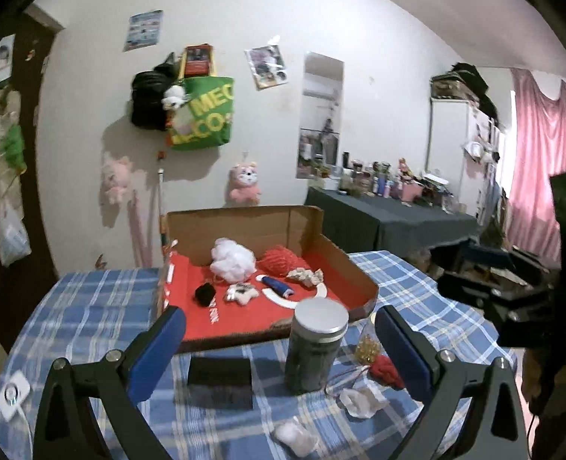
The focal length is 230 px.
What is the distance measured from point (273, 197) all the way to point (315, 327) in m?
1.261

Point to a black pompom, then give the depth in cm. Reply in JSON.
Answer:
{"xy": [205, 293], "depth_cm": 37.8}

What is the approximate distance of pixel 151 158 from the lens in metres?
1.076

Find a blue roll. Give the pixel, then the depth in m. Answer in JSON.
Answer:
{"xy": [277, 285], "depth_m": 0.442}

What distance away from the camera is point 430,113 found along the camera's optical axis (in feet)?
5.335

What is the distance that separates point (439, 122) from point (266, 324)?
7.175 ft

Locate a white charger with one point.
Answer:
[14,393]

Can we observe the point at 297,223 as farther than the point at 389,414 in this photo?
Yes

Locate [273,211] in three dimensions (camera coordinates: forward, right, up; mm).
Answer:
(530, -21, 42)

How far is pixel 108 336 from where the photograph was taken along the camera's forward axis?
0.264 metres

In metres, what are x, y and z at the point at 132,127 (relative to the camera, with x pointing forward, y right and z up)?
(0.973, -0.818, 0.576)

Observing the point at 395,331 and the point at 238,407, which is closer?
the point at 395,331

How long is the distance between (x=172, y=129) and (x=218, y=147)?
0.318 meters

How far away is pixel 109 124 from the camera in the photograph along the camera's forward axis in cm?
90.6

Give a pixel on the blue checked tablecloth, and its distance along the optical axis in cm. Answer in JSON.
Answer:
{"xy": [92, 319], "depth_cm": 28.8}

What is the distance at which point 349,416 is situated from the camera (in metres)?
0.203

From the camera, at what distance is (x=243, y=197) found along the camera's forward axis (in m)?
1.260

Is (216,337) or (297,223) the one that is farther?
(297,223)

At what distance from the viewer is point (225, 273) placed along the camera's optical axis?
438 mm

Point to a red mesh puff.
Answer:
(279, 258)

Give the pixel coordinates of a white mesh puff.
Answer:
(231, 259)

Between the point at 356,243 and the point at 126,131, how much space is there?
135.1 centimetres

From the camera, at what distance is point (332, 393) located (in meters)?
0.232
